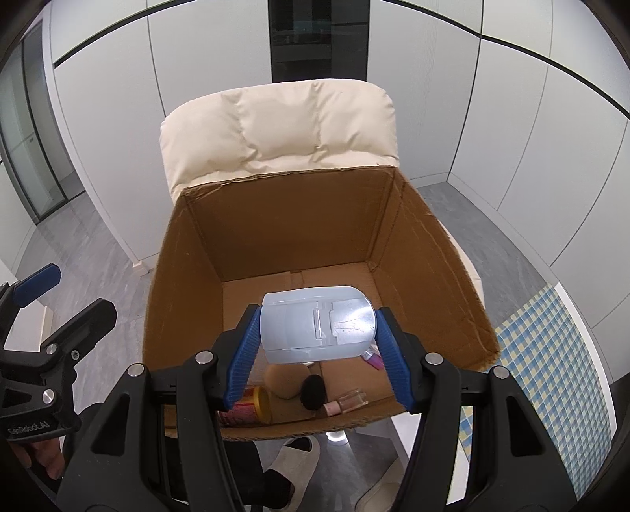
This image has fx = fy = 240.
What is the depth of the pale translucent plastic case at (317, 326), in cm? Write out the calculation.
Real span ~ 3.9 cm
Opposite edges: (313, 286), (321, 361)
Span in pixels = sqrt((321 - 313)**2 + (361 - 286)**2) = 75 px
Depth = focal length * real span / span in pixels = 240 * 3.9 / 75 = 12.5 cm
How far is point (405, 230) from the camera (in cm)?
32.3
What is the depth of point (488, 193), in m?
1.148
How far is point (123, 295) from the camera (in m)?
0.868
